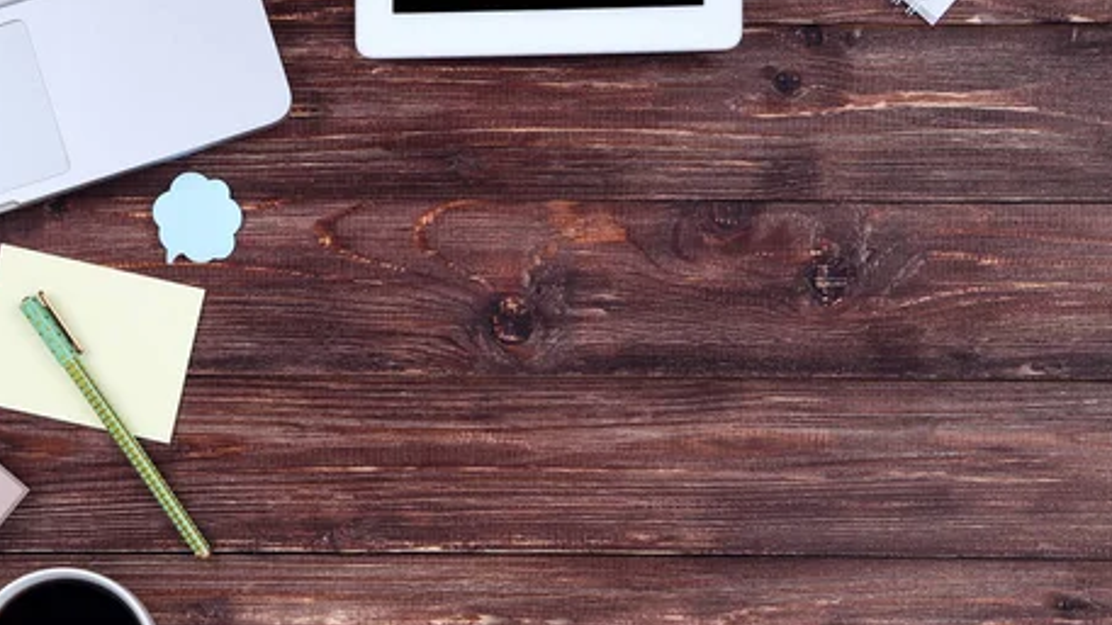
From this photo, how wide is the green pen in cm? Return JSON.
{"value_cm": 0.8}
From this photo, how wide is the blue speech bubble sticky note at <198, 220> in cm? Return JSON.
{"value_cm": 4.1}
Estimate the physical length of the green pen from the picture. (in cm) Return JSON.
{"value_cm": 14.8}
